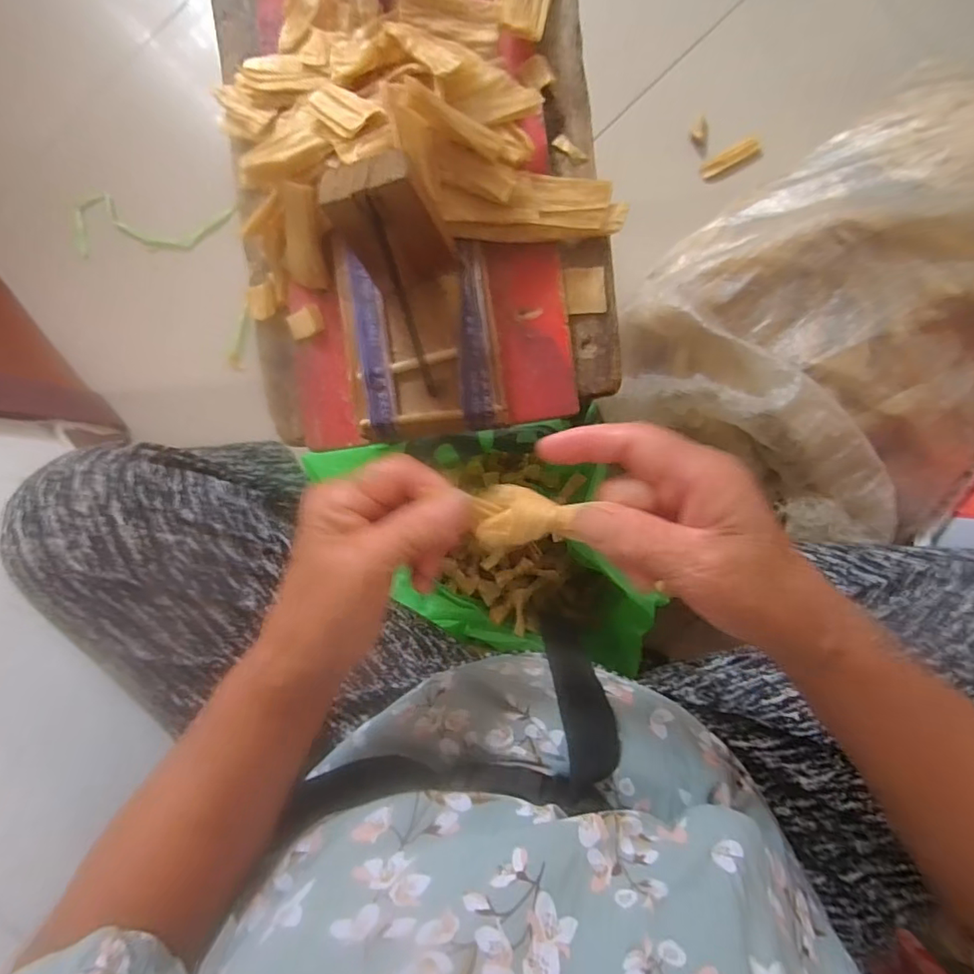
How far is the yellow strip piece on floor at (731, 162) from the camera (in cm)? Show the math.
Opposite edges: (700, 175), (760, 144)
True span ≈ 9.2 cm
Apparent span = √((760 − 700)² + (175 − 144)²) = 68 px
Focal length ≈ 530 px
Distance from the camera = focal length × true span / apparent span = 530 × 9.2 / 68 = 71.7 cm
